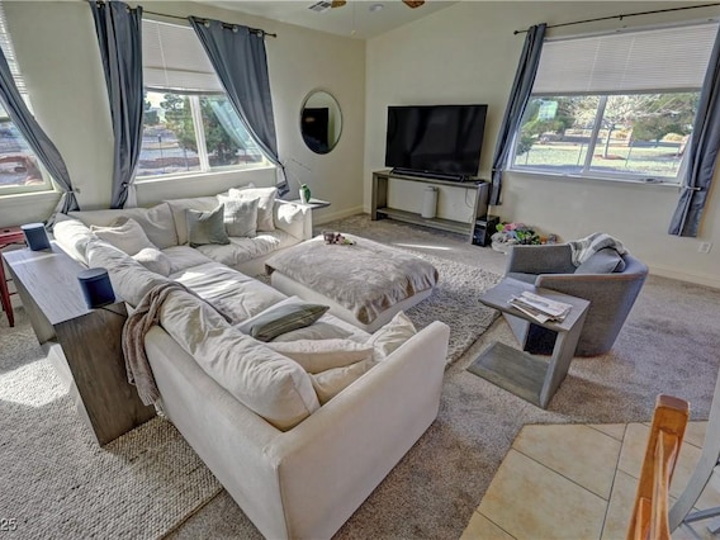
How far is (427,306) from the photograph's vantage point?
3004 mm

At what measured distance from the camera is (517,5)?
3.85 m

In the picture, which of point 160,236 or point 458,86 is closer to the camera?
point 160,236

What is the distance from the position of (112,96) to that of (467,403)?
3.74 m

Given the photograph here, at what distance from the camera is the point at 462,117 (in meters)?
4.35

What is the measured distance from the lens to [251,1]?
11.6 feet

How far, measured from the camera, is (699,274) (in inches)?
141

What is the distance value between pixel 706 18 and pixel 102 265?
4935mm

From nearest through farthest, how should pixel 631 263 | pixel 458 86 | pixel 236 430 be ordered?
pixel 236 430
pixel 631 263
pixel 458 86

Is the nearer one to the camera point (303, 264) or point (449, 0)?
point (303, 264)

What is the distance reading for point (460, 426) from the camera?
1.89m

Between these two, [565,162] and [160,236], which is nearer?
[160,236]

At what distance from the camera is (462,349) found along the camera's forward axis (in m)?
2.49

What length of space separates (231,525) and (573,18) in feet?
16.2

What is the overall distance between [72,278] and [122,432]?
0.85 m

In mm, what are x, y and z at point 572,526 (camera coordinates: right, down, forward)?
(849, 1028, 1442)

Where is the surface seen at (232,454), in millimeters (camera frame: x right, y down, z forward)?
(-429, 618, 1177)

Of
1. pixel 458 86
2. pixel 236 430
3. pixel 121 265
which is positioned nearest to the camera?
pixel 236 430

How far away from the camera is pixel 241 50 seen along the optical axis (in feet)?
12.4

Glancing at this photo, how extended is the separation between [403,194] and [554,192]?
2053 millimetres

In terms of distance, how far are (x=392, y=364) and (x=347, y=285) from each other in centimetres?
114

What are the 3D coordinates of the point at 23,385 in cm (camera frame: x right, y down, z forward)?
(-204, 70, 209)

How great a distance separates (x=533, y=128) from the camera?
4183 mm
